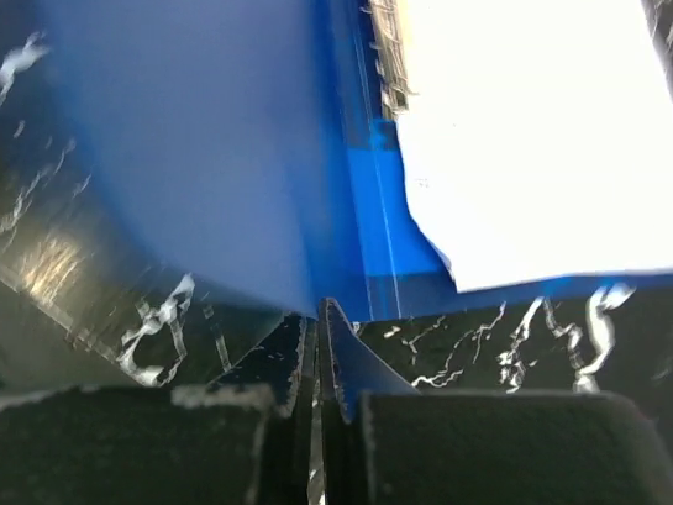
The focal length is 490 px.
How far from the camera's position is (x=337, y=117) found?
0.869 ft

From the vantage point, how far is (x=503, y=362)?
0.882 ft

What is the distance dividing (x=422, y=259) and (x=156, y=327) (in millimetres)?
141

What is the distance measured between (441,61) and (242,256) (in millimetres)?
171

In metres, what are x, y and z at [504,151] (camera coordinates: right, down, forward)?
(0.101, -0.061, 0.293)

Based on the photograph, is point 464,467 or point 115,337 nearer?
point 464,467

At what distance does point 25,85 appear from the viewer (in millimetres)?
220

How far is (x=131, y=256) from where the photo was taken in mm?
220

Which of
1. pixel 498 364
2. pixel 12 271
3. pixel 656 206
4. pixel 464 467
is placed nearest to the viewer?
pixel 464 467

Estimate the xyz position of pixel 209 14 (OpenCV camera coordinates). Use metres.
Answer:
(-0.069, -0.129, 0.257)

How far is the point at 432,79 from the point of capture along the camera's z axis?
0.945ft

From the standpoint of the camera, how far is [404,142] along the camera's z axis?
0.275 m

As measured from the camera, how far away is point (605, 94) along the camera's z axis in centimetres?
33.1

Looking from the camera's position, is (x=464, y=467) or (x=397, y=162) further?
(x=397, y=162)

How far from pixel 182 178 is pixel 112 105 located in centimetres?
4.9

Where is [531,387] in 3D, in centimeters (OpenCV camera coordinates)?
(10.8, 7.5, 27.1)

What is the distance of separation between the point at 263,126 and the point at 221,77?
35mm

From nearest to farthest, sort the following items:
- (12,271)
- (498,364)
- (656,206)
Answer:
(12,271), (498,364), (656,206)

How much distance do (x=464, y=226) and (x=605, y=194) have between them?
0.110 m

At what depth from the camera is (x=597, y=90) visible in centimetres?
32.9

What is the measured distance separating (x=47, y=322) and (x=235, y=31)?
0.574 feet

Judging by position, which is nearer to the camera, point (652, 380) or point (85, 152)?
point (85, 152)

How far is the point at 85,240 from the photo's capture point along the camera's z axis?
0.216m
